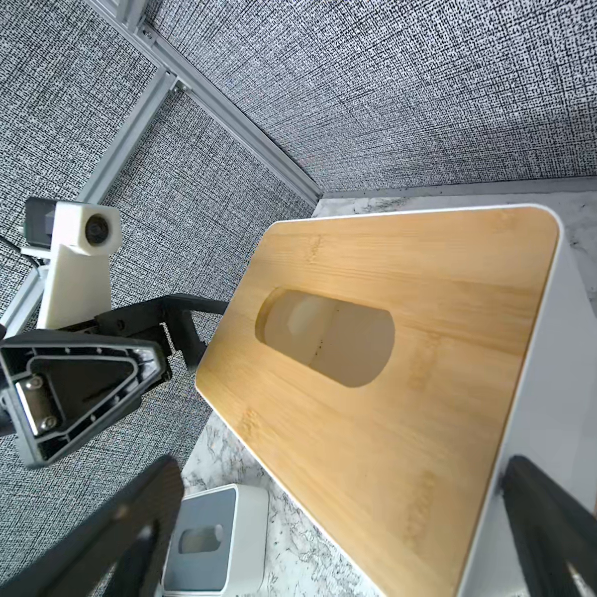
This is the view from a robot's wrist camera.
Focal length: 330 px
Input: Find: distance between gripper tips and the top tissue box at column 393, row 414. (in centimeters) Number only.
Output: 3.3
